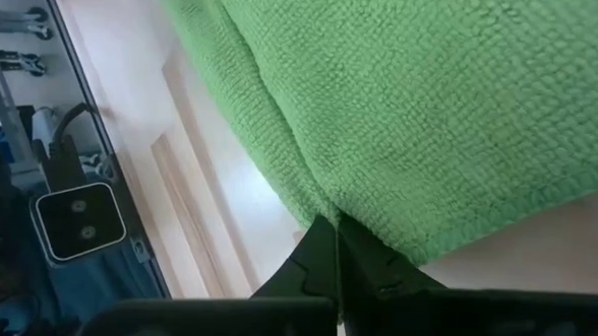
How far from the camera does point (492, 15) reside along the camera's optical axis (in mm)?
70

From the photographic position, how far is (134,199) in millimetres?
227

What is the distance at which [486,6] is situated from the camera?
0.07 metres

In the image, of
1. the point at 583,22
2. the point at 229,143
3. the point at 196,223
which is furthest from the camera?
the point at 196,223

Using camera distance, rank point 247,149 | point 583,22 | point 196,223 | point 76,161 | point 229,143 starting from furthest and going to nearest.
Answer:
point 76,161
point 196,223
point 229,143
point 247,149
point 583,22

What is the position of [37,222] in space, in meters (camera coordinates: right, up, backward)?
(-0.159, -0.033, -0.197)

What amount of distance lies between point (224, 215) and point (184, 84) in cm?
6.6

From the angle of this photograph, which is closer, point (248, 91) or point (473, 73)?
point (473, 73)

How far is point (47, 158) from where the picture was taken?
0.722 ft

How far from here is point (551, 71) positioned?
0.07m

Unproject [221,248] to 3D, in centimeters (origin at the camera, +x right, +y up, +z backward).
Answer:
(-4.0, -4.1, -16.8)

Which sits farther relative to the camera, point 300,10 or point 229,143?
point 229,143

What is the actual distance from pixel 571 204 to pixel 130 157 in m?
0.22

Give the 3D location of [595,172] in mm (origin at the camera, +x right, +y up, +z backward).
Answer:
(60, -1, -67)

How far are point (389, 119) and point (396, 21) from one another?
0.02 metres

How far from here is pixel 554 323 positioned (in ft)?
0.12

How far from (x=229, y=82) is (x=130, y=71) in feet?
0.34

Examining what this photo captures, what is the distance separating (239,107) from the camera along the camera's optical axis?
0.12m

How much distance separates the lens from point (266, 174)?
4.60 inches

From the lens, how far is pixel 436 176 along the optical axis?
8.6 centimetres

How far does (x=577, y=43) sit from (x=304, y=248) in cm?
7.0

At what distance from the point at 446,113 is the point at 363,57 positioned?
2.7 centimetres

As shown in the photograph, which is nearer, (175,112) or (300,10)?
(300,10)
